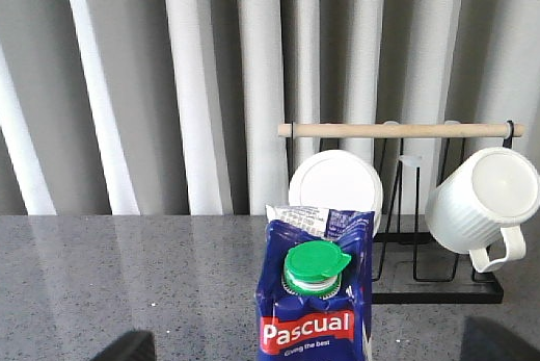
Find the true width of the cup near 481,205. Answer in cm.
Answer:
about 10.9 cm
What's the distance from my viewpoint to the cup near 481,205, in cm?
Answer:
about 44.7 cm
